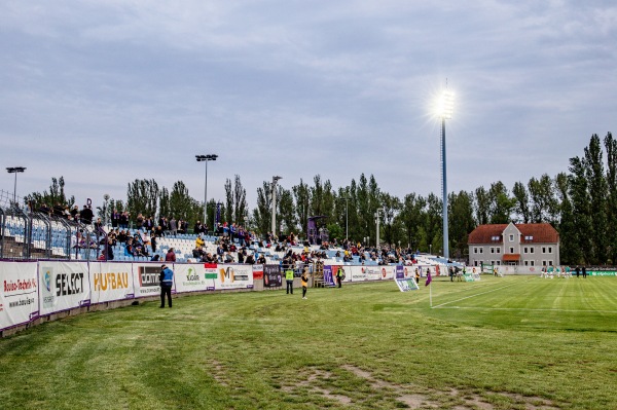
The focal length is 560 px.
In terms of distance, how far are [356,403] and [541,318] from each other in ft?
47.4

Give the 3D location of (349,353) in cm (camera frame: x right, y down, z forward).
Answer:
(93, 340, 1267)

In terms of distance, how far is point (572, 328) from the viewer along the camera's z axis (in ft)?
56.6

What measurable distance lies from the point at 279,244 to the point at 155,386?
45.4 metres

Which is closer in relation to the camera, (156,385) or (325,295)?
(156,385)

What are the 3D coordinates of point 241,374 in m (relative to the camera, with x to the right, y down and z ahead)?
(-1.25, 3.14, 10.30)

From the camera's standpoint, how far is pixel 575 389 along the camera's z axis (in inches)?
356

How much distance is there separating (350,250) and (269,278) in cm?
2738

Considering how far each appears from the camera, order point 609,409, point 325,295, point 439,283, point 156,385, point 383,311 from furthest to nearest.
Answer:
1. point 439,283
2. point 325,295
3. point 383,311
4. point 156,385
5. point 609,409

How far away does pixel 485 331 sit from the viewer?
54.2ft

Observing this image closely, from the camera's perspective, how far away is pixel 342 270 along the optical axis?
1845 inches

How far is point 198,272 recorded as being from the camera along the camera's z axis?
108ft

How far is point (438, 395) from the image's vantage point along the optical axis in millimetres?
8766

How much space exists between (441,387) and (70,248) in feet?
52.5

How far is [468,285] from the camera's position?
5000cm

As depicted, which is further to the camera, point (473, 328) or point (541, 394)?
point (473, 328)

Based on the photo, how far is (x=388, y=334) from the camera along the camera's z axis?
15.9m

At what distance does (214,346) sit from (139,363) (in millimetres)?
2525

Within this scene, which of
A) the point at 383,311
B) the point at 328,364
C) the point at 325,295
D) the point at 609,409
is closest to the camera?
the point at 609,409

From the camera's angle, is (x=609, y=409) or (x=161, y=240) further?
(x=161, y=240)

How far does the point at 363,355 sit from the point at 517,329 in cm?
693

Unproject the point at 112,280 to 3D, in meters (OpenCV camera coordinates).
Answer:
(-8.44, 3.23, 23.94)

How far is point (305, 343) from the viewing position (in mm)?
14297
